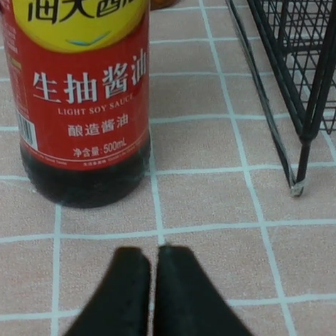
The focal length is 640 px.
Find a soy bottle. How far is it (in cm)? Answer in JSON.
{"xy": [76, 34], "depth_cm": 23.0}
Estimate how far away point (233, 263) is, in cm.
28.6
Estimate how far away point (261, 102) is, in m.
0.371
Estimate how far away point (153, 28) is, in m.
0.429
